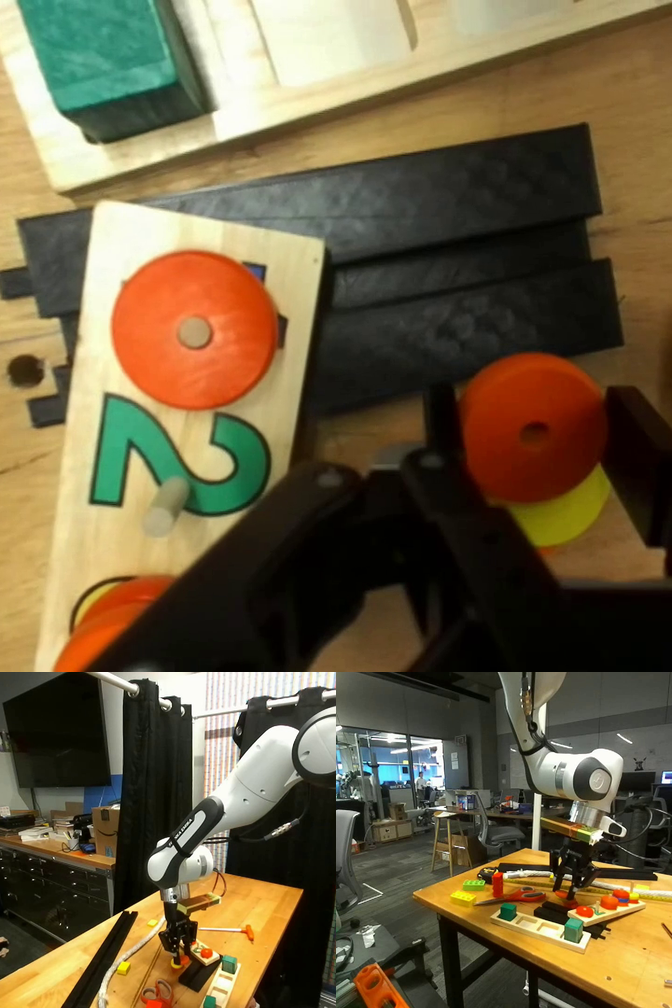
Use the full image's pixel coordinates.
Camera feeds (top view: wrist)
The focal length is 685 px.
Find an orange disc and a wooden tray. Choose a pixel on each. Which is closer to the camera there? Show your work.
Orange disc: at (533, 397), depth ≈ 15.8 cm
Wooden tray: at (343, 89), depth ≈ 18.2 cm
Comparison: 15.8 < 18.2
Closer to the camera: orange disc
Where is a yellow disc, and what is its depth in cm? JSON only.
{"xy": [562, 520], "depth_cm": 17.7}
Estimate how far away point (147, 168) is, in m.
0.178
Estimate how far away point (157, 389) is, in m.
0.155
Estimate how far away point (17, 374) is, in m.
0.185
